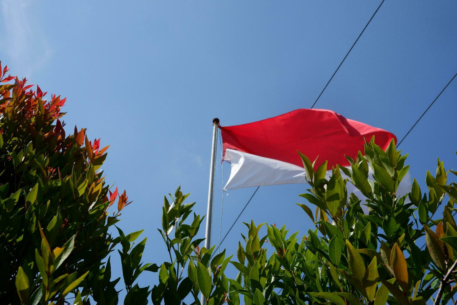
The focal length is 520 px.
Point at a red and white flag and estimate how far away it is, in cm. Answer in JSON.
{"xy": [288, 137], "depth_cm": 377.3}
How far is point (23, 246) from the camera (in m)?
0.933
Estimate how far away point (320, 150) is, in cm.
375.5
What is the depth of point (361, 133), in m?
3.795
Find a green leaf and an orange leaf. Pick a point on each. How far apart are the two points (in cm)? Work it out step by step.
Green leaf: at (435, 248), depth ≈ 69.5 cm
Orange leaf: at (399, 267), depth ≈ 64.6 cm
Offset in the image plane ≈ 6.6 cm
Depth offset = 69.5 - 64.6 = 4.9 cm
Total distance = √(offset in the image plane² + depth offset²) = √(6.6² + 4.9²) = 8.2 cm
